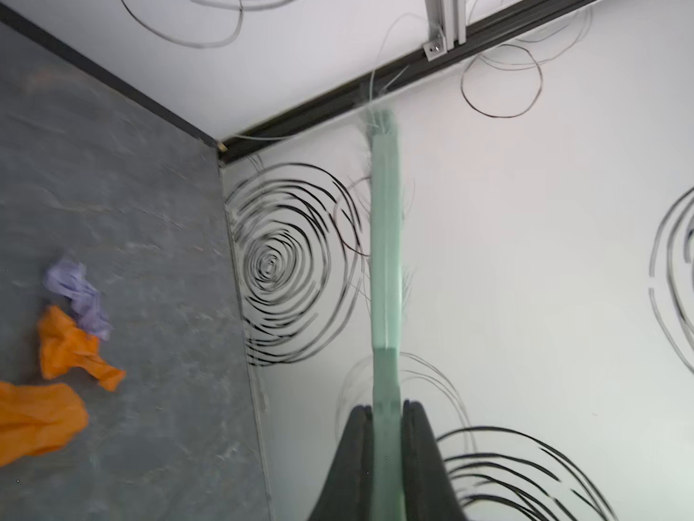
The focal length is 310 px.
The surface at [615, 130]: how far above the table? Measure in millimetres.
569
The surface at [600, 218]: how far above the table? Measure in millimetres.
508
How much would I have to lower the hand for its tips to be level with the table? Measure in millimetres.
278
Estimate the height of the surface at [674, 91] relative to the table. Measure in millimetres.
654
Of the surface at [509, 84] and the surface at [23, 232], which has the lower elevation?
surface at [23, 232]
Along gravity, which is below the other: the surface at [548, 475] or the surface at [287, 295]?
surface at [287, 295]
